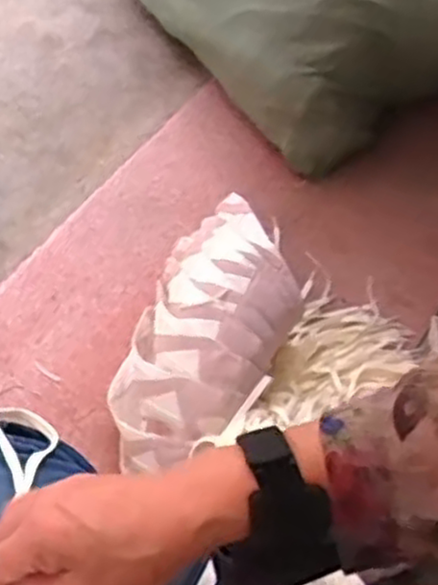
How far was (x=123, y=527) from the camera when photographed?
1.141ft

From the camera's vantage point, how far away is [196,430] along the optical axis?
826 millimetres

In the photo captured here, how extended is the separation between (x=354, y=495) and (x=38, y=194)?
0.847 meters

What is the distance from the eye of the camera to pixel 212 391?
83.5cm

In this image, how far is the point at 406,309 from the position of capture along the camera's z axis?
3.808ft

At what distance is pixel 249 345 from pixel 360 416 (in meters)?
0.509

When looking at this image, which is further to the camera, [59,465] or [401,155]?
[401,155]

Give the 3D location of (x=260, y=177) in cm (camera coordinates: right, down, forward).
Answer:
(6.3, -18.2, 119.5)

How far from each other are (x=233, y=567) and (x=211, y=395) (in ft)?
1.482

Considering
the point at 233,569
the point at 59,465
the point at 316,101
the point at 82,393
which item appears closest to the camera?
the point at 233,569

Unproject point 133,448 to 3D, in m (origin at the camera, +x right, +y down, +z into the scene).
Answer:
(-0.099, 0.180, 0.864)

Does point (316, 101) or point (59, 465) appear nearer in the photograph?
point (59, 465)

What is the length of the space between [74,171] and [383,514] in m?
0.910

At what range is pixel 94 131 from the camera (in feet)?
3.721

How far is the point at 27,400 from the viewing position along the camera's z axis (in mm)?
911

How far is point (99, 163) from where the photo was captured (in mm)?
1174

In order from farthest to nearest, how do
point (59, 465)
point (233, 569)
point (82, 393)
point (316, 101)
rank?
1. point (316, 101)
2. point (82, 393)
3. point (59, 465)
4. point (233, 569)

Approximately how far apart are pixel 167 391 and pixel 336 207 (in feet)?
1.621

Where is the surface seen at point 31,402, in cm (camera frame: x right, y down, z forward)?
(-23.4, 13.8, 91.5)

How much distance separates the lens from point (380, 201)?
121.7cm

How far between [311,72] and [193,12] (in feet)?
0.710

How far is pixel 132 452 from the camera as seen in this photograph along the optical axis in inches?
34.20
